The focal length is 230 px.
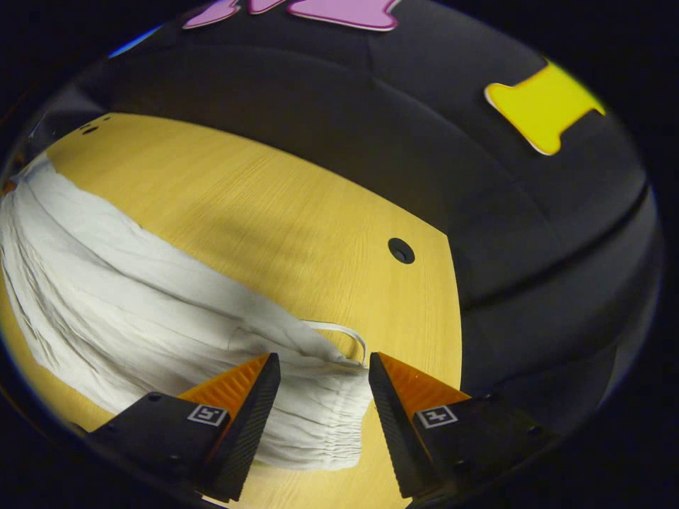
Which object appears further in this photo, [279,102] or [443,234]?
[443,234]

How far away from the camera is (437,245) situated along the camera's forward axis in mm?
459

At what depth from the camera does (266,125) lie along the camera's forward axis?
0.342 meters

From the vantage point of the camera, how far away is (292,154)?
40.9cm

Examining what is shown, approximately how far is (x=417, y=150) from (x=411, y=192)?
11.0cm

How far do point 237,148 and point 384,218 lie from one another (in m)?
0.325

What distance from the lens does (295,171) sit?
39.0cm

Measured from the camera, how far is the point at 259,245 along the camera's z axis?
0.845 feet

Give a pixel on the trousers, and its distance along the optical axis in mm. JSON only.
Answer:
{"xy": [139, 303], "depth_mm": 141}

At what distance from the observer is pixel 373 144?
0.336 meters

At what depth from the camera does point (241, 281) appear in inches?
8.67

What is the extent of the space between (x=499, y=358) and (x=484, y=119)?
0.576 metres

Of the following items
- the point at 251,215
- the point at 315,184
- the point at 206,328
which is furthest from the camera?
the point at 315,184

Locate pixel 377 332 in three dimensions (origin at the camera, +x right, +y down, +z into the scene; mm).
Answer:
(47, 106, 256)

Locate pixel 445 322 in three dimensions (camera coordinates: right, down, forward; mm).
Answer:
(177, 125, 329)

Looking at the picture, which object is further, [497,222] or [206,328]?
[497,222]

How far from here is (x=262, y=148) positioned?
39.6 cm

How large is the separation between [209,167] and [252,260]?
21.5cm
